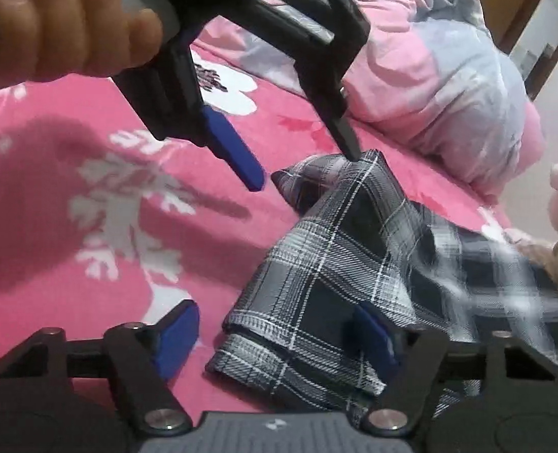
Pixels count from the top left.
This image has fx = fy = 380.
What's the distance from my viewpoint to point <218, 393>? 13.3 centimetres
Give me the depth of point <528, 183>. 139.2 centimetres
Taking point <350, 402> as the reference, how far behind it is point <424, 87> in depth? 42.6 centimetres
